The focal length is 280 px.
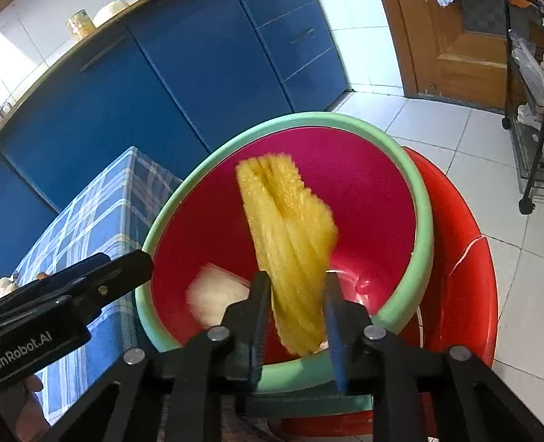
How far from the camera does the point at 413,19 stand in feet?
2.40

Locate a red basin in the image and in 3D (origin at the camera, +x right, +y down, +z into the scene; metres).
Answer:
(458, 271), at (0.136, 0.039, 0.171)

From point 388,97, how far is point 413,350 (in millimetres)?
1284

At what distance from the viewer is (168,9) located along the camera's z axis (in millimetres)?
592

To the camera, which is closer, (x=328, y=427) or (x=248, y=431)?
(x=248, y=431)

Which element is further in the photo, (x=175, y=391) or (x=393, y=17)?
(x=393, y=17)

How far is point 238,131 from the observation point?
0.92 meters

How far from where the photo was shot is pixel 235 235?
13.29 inches

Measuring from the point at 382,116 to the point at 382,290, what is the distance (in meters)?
0.91

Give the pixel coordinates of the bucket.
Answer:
[372,198]

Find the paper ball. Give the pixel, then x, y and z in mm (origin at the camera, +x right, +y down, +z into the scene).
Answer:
(216, 299), at (-57, 80, 274)

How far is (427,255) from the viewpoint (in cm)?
14.6

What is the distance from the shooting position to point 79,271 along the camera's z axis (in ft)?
0.54

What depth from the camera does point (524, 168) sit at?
52.8 centimetres

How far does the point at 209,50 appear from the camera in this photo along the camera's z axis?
0.74 m

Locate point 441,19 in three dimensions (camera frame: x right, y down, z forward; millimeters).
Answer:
(579, -708, 659)

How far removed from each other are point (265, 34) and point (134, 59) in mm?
477

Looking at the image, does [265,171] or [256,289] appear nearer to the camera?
[256,289]

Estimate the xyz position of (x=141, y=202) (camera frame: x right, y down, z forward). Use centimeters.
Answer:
(-16.9, -2.2, 33.6)

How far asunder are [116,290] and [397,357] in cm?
12.9

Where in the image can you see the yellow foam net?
(287,244)
